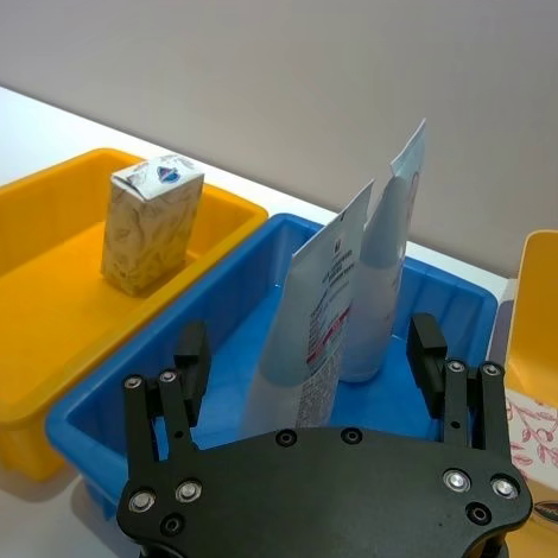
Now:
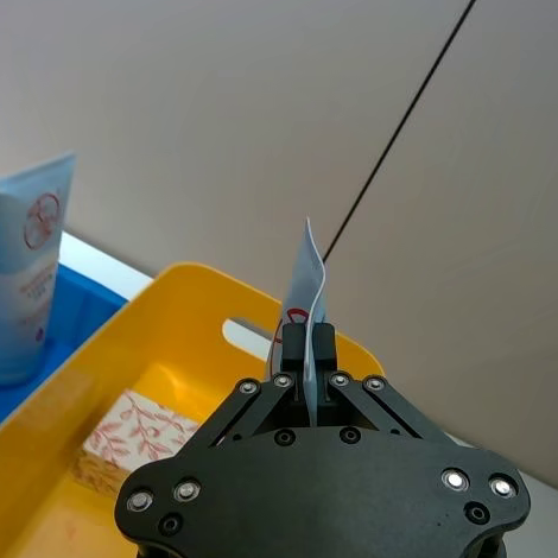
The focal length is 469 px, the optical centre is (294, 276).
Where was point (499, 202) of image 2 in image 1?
out of view
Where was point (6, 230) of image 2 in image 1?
[390, 220]
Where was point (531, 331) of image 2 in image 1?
out of view
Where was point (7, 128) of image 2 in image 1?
[275, 118]
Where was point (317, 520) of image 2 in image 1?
on the gripper
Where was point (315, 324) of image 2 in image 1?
moved
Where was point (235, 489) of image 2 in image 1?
on the gripper
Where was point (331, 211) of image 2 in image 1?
out of view
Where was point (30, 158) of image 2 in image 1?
[298, 144]
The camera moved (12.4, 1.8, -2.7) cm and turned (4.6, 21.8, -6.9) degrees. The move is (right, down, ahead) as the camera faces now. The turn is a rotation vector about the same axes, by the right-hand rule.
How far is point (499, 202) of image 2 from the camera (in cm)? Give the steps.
Match in image 1: out of view, so can't triangulate
Depth ≈ 43.8 cm
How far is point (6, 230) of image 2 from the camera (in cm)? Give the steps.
Match in image 1: (390, 220)
Lens distortion: small
With the camera's turn undone = (390, 220) rotated by (-4.6, -21.8, 6.9) degrees = (213, 259)
Shift in x = 213 − 6 = 207 px
Pixels from centre = 213 − 294 = -81 px
Depth = (focal length × move right − pixels from centre × move ahead) / shift = (469 × 12.4 − (-81) × (-2.7)) / 207 = (5815.6 − 218.7) / 207 = 5596.9 / 207 = 27.0 cm
